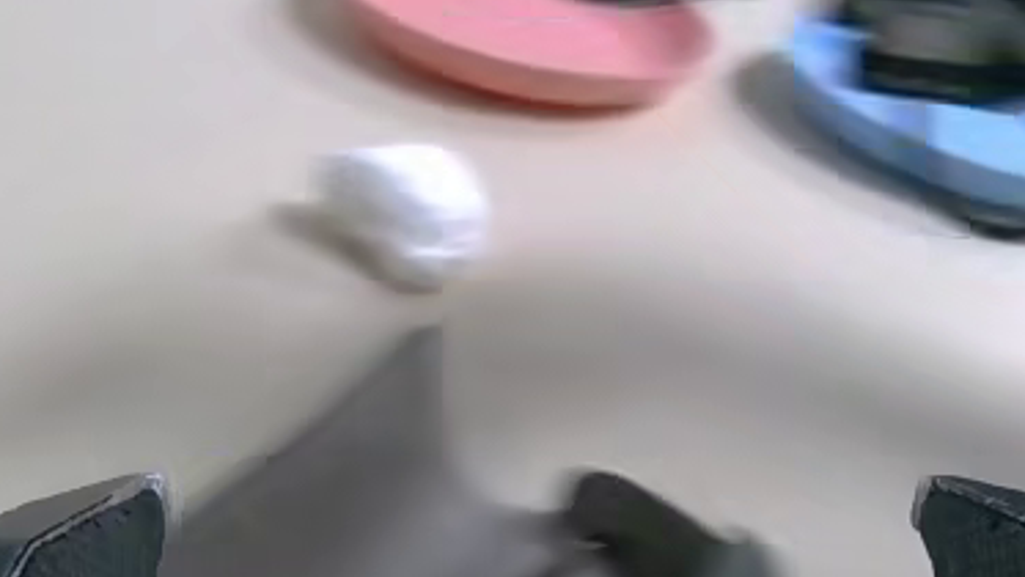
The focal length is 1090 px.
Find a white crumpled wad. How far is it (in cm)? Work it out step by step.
Pixel: (408, 204)
Endpoints: (328, 159), (475, 255)
Size in pixels = sqrt((475 - 328)^2 + (255 - 159)^2) = 176 px
Physical size ≈ 5.7 cm
Distance = focal length * physical size / size in pixels = 1090 * 5.7 / 176 = 35.3 cm
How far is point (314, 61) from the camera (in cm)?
47.1
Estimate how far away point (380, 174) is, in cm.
34.6
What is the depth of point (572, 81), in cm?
45.8
